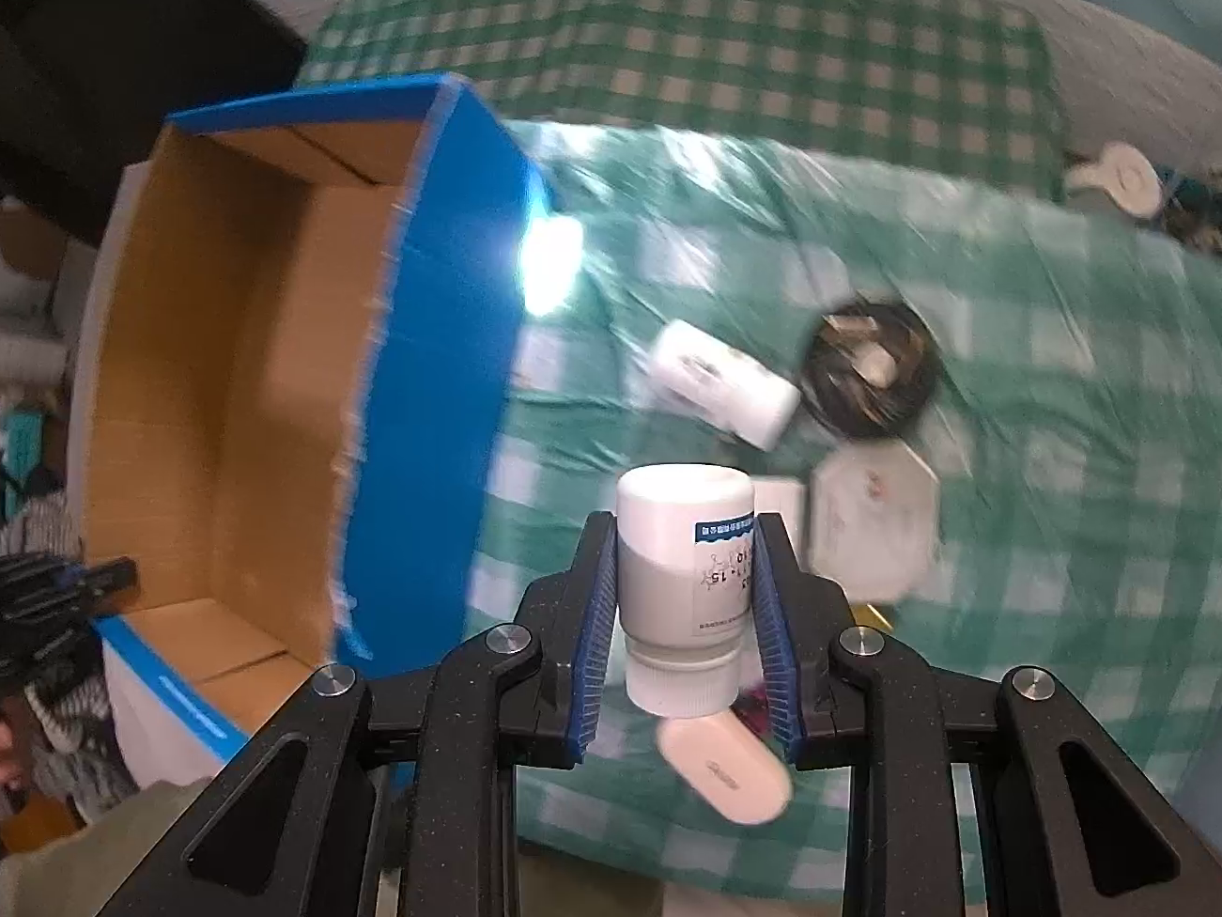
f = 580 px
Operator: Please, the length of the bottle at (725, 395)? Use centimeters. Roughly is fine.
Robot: 6cm.
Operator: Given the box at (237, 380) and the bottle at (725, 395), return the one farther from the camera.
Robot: The box.
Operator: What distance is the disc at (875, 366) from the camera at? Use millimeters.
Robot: 222mm.
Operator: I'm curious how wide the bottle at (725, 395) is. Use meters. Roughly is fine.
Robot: 0.03m.
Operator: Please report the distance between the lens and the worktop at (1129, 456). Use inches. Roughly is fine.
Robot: 9in.
